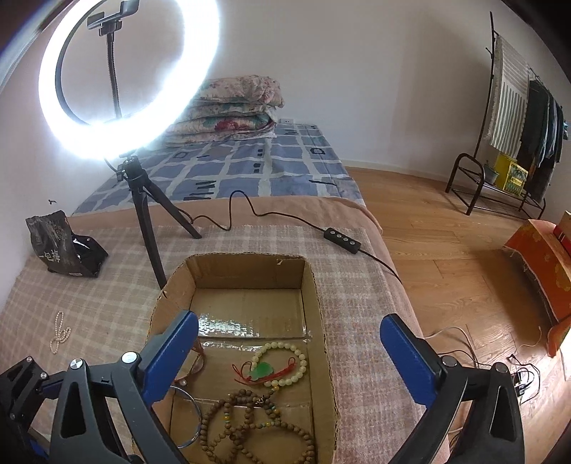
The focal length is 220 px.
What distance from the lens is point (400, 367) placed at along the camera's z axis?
7.7 centimetres

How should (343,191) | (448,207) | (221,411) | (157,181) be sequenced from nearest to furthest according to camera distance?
(221,411)
(343,191)
(157,181)
(448,207)

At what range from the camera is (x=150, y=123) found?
0.607 ft

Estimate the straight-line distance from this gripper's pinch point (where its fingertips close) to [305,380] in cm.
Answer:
13.8

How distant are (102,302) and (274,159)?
2.230 ft

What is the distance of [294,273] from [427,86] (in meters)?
1.750

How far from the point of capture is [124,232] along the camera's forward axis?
1.306 feet

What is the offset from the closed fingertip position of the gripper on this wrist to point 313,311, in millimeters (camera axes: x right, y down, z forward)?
(28, 34, 107)

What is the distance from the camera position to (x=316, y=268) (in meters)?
0.342

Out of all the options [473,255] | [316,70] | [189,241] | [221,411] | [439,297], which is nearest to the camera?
[221,411]

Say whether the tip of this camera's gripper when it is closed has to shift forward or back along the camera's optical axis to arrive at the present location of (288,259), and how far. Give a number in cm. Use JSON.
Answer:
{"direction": "forward", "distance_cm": 14.2}

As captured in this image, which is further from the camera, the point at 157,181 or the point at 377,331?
the point at 157,181

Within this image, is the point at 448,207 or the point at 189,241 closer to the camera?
the point at 189,241

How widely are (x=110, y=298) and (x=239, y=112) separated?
0.912 m

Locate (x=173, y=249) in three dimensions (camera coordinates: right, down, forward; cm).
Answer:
(-20.9, 0.3, 36.6)

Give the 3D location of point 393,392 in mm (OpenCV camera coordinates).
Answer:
(125, 169, 194)

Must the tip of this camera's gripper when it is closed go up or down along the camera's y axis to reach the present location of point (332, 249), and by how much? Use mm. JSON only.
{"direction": "up", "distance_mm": 33}

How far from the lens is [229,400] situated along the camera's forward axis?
0.182 metres

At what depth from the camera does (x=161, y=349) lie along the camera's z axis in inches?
2.81

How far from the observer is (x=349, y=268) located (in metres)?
0.342

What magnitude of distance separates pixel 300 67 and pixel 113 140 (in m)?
1.381

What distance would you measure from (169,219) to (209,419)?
40.0 cm

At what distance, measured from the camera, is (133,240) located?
0.382m

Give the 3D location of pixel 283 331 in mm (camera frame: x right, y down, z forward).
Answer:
(-4, 102, 254)

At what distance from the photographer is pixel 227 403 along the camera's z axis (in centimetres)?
17.7

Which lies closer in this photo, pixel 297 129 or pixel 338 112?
pixel 297 129

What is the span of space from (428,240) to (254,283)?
3.230 ft
